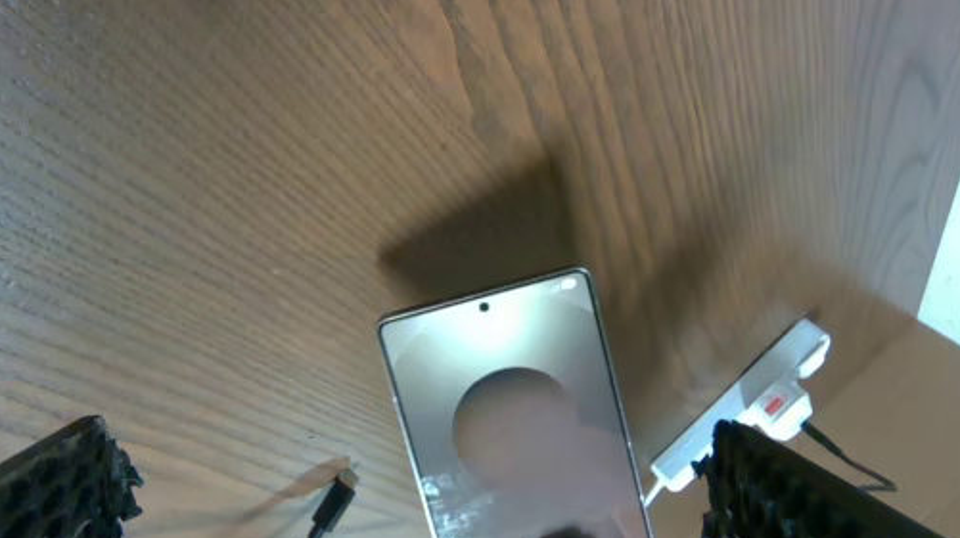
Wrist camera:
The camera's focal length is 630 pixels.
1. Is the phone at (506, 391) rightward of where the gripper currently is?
yes
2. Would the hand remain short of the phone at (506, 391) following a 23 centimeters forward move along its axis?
no
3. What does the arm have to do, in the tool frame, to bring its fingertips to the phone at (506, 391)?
2.6 centimeters to the right / 7.0 centimeters down / 9.9 centimeters forward
